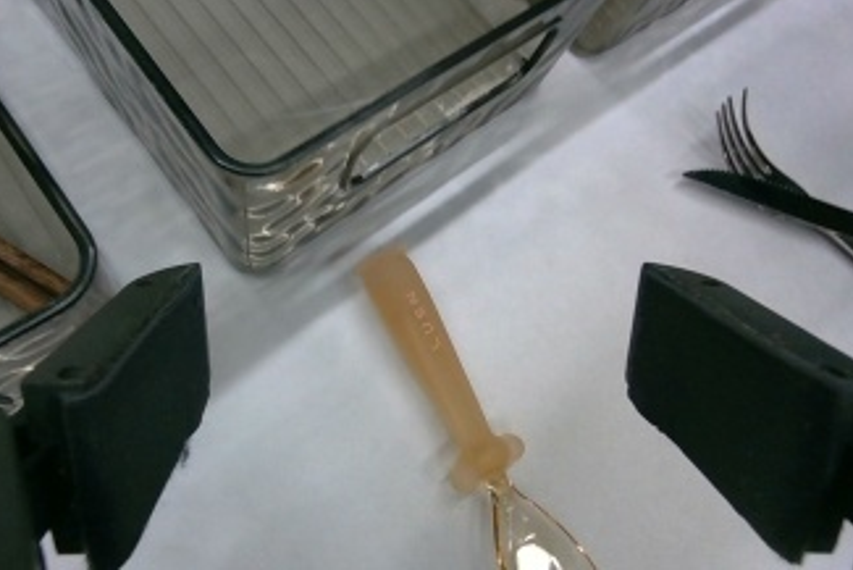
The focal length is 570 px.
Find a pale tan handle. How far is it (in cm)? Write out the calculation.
Location: (397, 290)
Edges: (391, 250), (495, 480)
Span in the image = √((495 − 391)² + (480 − 250)²) = 252 px
True span ≈ 7.9 cm
Depth = focal length × true span / span in the image = 570 × 7.9 / 252 = 17.9 cm
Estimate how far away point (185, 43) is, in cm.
21.4
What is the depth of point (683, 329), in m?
0.09
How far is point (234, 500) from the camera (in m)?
0.17
